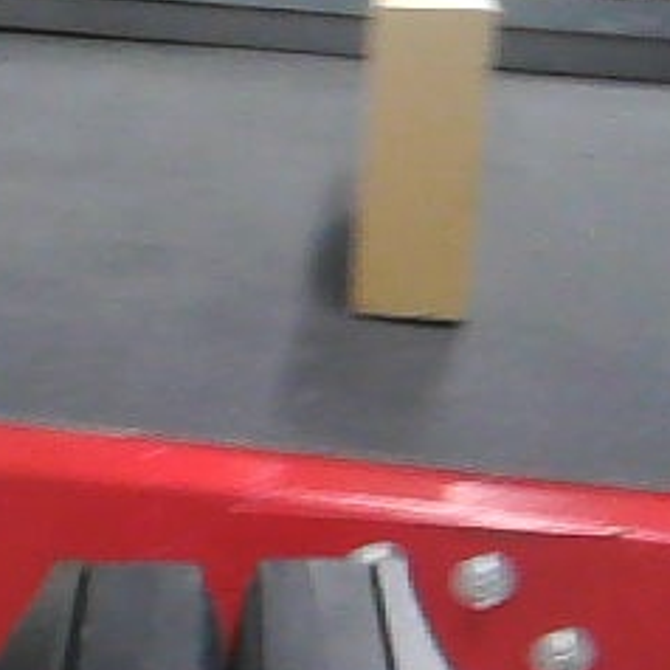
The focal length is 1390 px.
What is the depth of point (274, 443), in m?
0.508
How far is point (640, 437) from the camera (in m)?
0.548
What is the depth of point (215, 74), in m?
1.176
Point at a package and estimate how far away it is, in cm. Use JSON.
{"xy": [426, 136], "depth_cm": 55.8}
